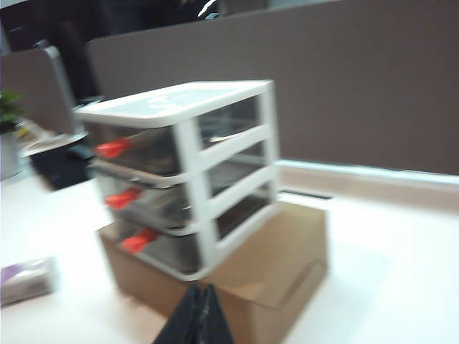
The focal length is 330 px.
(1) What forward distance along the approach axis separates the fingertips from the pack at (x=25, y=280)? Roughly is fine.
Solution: 0.22 meters
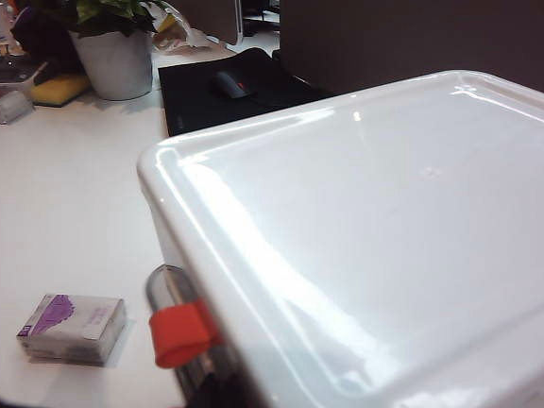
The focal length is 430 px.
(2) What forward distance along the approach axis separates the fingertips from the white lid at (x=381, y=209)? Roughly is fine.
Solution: 0.04 meters
